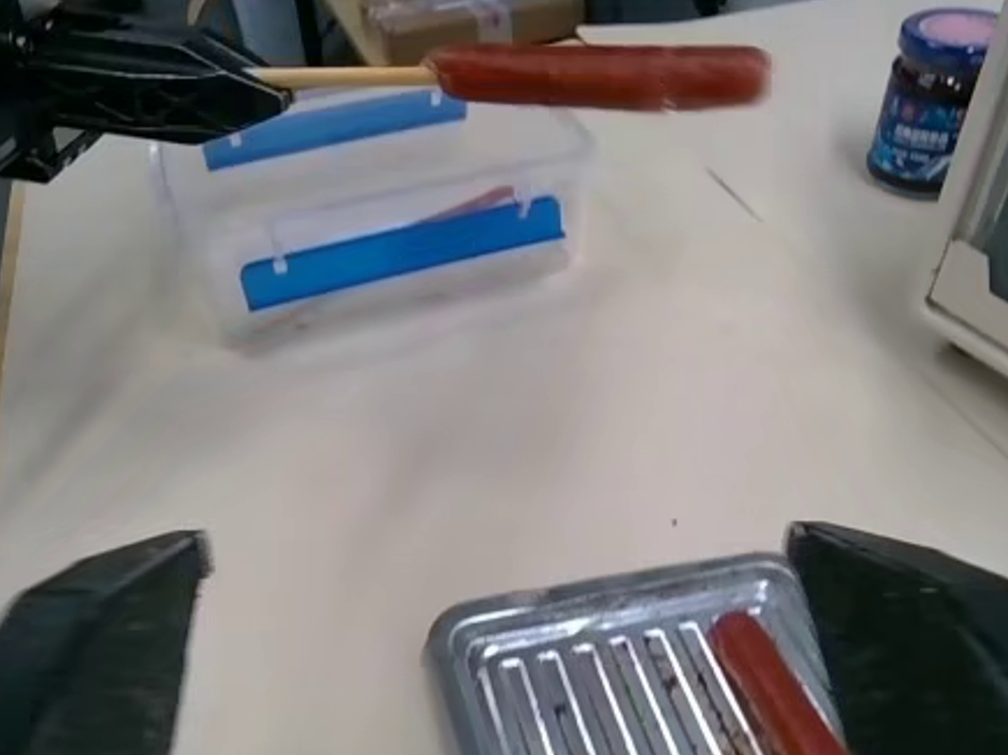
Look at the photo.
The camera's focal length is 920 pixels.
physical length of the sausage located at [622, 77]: 3.6 in
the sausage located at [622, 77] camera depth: 10.0 in
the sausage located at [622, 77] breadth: 0.6 in
